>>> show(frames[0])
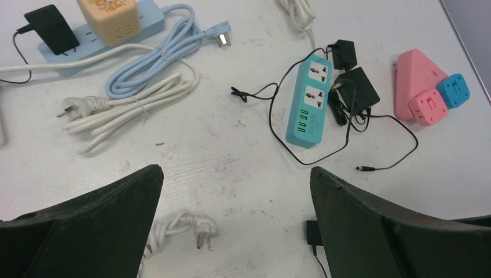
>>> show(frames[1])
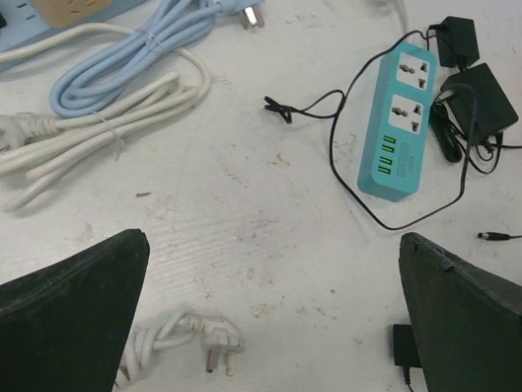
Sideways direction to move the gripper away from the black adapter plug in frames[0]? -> left
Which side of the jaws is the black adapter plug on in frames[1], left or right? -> right
